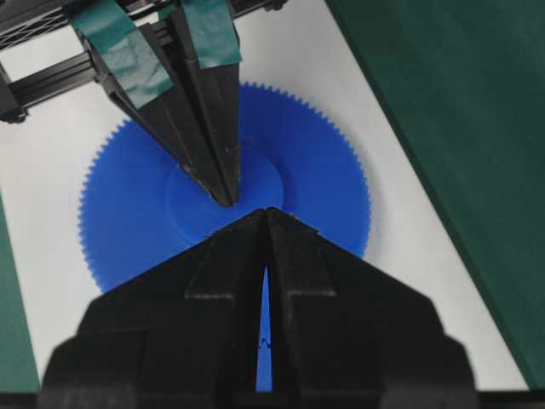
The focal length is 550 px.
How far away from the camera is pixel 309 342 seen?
7.6 cm

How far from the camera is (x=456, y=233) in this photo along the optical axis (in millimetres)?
306

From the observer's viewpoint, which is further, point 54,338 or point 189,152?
point 54,338

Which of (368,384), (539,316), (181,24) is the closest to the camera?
(368,384)

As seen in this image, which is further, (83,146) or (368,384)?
(83,146)

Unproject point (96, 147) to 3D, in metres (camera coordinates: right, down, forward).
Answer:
(-0.106, -0.040, 0.340)

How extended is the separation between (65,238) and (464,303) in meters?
0.224

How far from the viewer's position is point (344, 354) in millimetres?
73

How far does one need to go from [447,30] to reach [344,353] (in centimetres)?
33.0

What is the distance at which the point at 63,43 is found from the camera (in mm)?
372

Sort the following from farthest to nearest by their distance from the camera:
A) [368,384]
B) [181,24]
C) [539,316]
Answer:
[539,316]
[181,24]
[368,384]

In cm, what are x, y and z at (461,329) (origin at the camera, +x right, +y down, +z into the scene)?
(9.8, 6.0, 28.4)

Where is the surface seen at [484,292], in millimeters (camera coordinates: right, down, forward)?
(115, 43, 295)

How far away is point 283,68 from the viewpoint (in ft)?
1.150

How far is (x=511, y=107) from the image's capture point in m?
0.333

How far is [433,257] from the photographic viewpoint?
29.8 centimetres

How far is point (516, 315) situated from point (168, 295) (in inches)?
9.86

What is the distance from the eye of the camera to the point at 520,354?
0.287 m

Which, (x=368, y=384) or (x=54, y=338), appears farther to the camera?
(x=54, y=338)

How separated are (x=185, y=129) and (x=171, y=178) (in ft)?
0.350

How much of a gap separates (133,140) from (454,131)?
18.8 centimetres

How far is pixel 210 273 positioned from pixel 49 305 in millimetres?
239

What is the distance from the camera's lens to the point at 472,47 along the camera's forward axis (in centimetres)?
35.0
